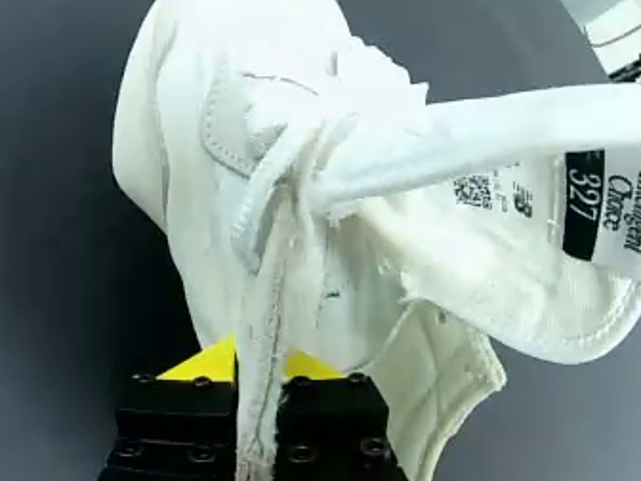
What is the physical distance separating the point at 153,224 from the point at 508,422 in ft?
0.923

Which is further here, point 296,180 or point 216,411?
point 296,180

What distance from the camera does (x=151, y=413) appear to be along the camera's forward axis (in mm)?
75

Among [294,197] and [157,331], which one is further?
[157,331]

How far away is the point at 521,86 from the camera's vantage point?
0.281 m

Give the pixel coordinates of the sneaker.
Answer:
[258,138]

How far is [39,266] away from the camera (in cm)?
17.2

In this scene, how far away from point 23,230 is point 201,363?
0.479 feet

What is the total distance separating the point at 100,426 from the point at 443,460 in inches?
8.53

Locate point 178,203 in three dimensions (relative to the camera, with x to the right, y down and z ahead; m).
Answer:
(-0.044, -0.011, 0.119)

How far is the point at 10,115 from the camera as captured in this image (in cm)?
16.7

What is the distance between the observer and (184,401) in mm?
81

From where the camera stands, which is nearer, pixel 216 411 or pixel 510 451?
pixel 216 411

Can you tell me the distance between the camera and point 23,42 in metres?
0.169

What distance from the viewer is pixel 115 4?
18.8 cm

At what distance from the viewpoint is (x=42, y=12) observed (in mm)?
173

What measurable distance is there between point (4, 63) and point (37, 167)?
0.239ft

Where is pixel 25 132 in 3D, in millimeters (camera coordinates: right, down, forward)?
(-159, -55, 170)
